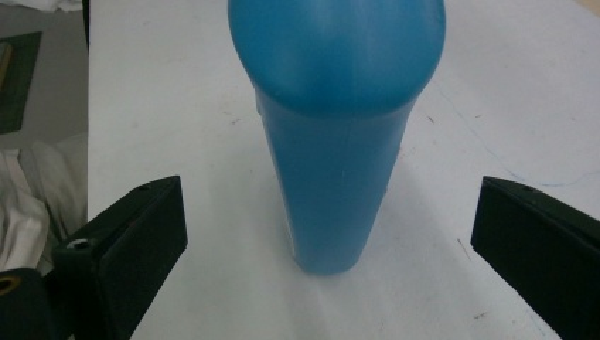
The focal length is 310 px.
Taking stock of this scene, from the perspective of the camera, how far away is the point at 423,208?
0.214 m

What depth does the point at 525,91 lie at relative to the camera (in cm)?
26.6

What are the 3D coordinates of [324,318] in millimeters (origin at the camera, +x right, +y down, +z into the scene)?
(15, 88, 182)

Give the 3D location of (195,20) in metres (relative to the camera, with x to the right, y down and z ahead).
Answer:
(-0.114, -0.164, 0.337)

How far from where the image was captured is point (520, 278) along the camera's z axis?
0.255 ft

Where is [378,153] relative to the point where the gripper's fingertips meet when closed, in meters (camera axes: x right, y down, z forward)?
(0.012, -0.011, -0.031)

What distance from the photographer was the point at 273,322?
18.2 cm

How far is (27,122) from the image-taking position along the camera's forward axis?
1118mm

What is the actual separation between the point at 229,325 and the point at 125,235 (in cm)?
14.1

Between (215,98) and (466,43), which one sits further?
(466,43)

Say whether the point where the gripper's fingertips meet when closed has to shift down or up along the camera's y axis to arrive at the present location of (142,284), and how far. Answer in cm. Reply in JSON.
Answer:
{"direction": "down", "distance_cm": 2.0}

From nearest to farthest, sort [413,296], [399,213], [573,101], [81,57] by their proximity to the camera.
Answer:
1. [413,296]
2. [399,213]
3. [573,101]
4. [81,57]

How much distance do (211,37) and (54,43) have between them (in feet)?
4.871

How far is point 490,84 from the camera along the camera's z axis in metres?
0.271

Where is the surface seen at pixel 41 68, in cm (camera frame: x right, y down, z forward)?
(-106.5, -41.7, 126.2)

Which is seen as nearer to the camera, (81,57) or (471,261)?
(471,261)

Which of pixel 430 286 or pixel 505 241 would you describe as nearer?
pixel 505 241

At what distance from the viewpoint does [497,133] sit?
24.4 cm

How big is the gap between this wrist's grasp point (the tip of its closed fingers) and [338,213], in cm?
1.1

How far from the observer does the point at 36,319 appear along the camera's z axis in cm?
4.9

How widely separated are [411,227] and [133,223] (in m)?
0.181

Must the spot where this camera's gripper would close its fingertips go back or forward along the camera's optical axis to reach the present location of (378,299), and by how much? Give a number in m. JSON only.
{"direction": "forward", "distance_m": 0.073}

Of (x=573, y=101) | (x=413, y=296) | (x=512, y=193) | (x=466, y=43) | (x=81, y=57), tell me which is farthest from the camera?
(x=81, y=57)

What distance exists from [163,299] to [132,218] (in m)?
0.148

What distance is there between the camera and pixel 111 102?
0.917 feet

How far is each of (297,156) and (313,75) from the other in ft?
0.087

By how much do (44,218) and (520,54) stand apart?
520 mm
